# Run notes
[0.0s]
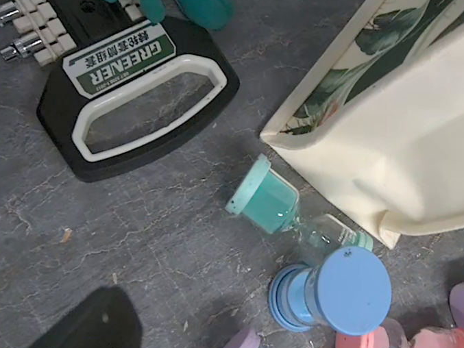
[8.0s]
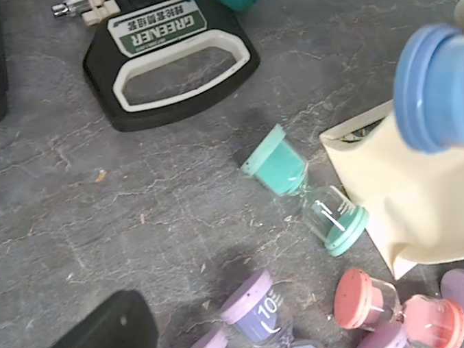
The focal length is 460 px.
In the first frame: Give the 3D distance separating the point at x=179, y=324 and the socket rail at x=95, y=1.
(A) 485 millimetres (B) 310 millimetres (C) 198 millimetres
C
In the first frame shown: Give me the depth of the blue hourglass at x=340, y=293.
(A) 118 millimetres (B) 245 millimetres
B
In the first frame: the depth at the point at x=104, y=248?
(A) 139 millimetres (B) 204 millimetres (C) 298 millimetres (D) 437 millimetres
C
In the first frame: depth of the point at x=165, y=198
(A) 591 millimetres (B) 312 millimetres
B
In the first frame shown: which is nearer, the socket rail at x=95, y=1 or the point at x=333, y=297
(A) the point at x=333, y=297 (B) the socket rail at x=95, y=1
A
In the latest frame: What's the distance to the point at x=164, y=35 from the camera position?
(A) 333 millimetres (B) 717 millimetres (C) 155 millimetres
A
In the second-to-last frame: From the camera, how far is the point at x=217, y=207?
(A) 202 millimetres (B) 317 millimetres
B
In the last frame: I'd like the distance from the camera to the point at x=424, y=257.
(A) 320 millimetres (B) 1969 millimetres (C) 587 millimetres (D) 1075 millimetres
A
